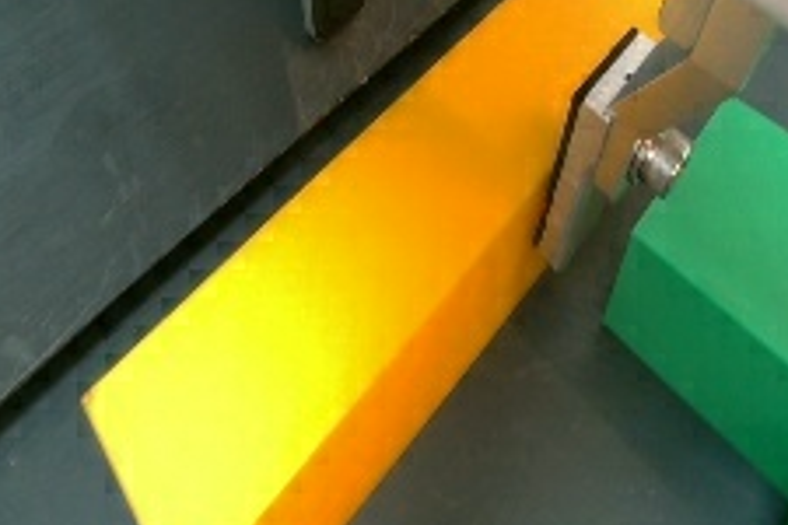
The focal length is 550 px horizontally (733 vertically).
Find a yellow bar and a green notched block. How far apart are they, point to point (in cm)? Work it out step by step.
Yellow bar: at (260, 414), depth ≈ 9.7 cm
Green notched block: at (740, 285), depth ≈ 11.0 cm
Gap in the image plane ≈ 9.5 cm
Depth gap = 11.0 - 9.7 = 1.3 cm
Total distance = √(gap in the image plane² + depth gap²) = √(9.5² + 1.3²) = 9.6 cm
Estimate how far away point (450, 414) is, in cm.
13.3
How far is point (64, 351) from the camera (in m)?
0.146
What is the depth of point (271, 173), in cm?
17.1
